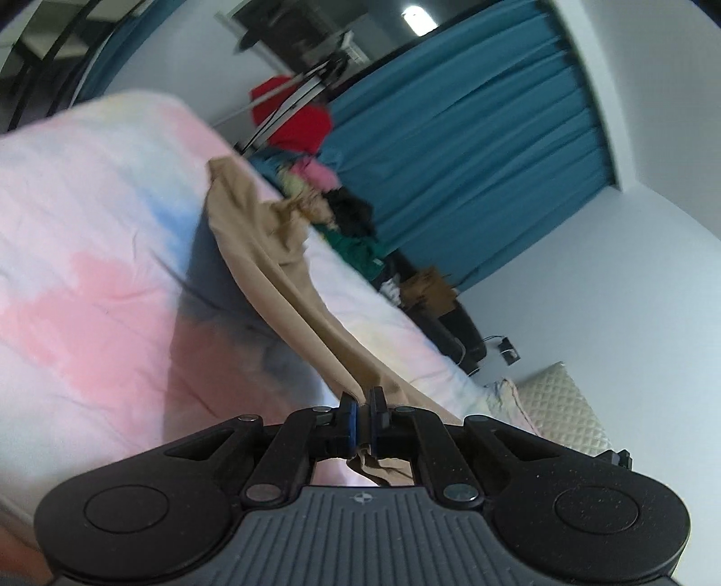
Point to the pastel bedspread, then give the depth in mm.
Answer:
(81, 253), 229 mm

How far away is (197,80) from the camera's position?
1.22m

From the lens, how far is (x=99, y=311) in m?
0.23

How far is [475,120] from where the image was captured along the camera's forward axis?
1571 millimetres

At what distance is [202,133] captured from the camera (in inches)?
22.28

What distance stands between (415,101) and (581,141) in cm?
125.8

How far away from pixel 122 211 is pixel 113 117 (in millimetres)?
221

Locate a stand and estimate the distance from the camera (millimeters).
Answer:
[284,111], 999 millimeters

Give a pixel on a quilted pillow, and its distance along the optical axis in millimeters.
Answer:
(559, 406), 1484 millimeters

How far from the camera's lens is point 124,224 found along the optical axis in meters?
0.30

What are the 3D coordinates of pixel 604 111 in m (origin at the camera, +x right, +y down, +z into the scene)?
(1.579, -1.361, 1.487)

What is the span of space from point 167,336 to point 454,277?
7.106ft

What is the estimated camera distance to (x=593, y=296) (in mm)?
1742

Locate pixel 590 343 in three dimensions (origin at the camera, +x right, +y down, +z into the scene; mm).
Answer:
(1292, 154, 1621)

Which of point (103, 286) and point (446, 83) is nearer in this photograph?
point (103, 286)

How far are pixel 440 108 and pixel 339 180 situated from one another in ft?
2.19

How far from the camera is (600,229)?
1.90 metres

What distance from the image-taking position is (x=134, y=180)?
0.34 m

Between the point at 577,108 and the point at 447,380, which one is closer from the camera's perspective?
the point at 447,380

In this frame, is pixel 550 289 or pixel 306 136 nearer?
pixel 306 136
